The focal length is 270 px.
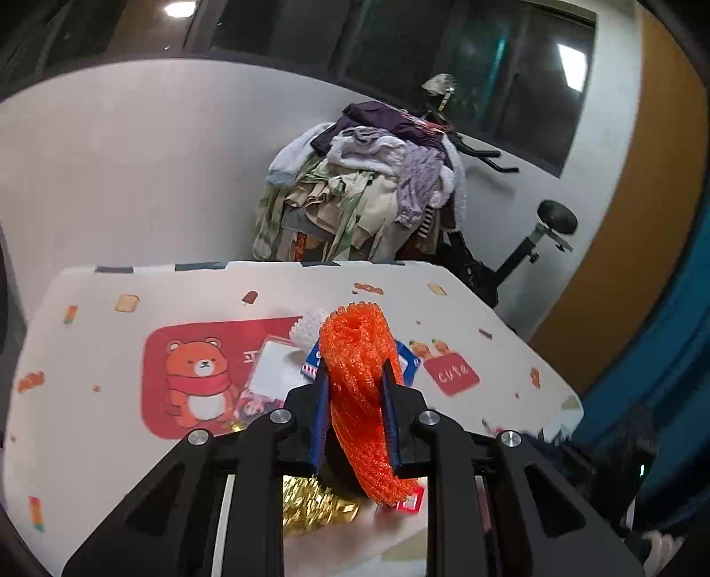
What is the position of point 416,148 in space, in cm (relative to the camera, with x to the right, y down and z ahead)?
(22.2, -51.3, 83.8)

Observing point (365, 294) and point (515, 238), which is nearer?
point (365, 294)

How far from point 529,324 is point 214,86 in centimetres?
182.3

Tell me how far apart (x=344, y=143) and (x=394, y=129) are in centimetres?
24.2

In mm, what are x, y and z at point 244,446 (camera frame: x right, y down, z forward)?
(-30, 41, 62)

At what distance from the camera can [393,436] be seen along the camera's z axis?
7.4cm

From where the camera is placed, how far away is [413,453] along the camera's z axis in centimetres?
6.5

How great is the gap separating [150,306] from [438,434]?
44.8 cm

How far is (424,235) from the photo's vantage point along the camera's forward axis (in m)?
0.97

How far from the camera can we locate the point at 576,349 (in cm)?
67.3

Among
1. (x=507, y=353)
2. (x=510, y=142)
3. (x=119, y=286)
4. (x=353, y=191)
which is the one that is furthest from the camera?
(x=510, y=142)

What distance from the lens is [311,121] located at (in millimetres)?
1019

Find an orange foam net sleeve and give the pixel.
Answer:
(359, 391)

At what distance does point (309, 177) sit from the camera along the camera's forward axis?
0.91m

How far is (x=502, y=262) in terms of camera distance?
4.371 feet

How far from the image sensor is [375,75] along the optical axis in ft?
4.06

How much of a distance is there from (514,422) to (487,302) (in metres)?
0.95

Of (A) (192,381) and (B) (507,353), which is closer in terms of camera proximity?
(A) (192,381)
